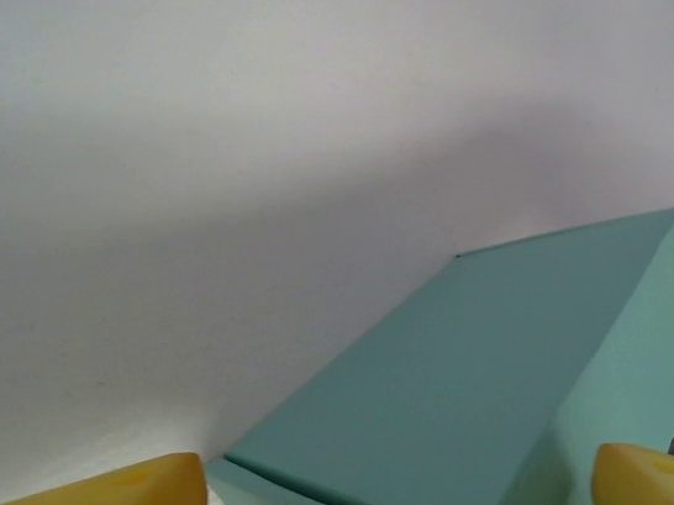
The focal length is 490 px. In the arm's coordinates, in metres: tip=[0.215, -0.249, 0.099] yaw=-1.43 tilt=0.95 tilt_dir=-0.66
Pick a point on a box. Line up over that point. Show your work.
Box: pixel (484, 383)
Where the gripper would land: (205, 432)
Error right in the picture ≈ 0.036 m
Error up in the picture ≈ 0.016 m
Picture right, in the arm's axes = (cos(yaw), sin(yaw)) = (cos(-1.43), sin(-1.43)) = (0.140, -0.990)
Picture up, in the arm's axes = (-sin(yaw), cos(yaw)) = (0.990, 0.140)
Move = error right × picture right + error up × picture up = 0.036 × (0.140, -0.990) + 0.016 × (0.990, 0.140) = (0.021, -0.033) m
Target = tip + move = (0.215, -0.249) + (0.021, -0.033) = (0.236, -0.282) m
Distance to move = √(0.021² + (-0.033)²) = 0.039 m
Lined up already (within 0.02 m)? 0.039 ≥ 0.02, so no
